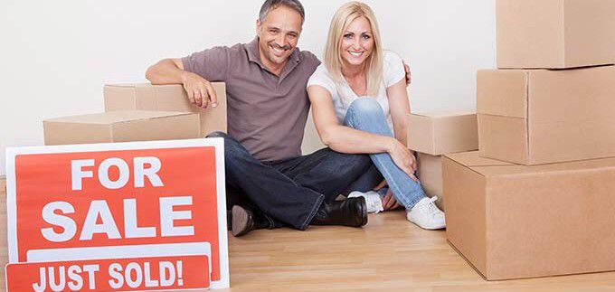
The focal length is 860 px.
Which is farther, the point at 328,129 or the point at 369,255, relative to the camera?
the point at 328,129

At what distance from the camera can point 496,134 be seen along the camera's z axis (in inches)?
79.6

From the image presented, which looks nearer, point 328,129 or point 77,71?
point 328,129

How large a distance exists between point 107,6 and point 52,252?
1.84m

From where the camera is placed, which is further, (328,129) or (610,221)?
(328,129)

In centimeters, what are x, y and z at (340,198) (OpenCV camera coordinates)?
(11, 18, 289)

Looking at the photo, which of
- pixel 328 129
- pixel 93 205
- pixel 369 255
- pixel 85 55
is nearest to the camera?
pixel 93 205

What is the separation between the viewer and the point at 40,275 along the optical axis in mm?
1764

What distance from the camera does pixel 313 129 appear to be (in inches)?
136

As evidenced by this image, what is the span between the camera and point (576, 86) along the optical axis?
1909 mm

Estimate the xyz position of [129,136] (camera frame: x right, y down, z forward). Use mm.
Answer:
(-396, -20, 1915)

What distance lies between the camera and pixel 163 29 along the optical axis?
3410 mm

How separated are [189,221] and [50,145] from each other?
0.42 meters

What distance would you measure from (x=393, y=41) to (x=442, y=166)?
1.28 meters

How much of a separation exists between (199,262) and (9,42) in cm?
203

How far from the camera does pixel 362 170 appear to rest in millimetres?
2590

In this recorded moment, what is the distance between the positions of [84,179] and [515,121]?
37.5 inches

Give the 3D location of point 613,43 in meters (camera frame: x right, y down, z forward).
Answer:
(0.69, -0.23, 1.93)

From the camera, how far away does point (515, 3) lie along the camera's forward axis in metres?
1.98

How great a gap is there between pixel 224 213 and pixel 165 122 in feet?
1.01

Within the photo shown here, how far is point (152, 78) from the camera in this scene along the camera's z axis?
8.28ft

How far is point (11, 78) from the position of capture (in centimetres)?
348

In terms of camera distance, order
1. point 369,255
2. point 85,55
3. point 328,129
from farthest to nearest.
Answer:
point 85,55
point 328,129
point 369,255
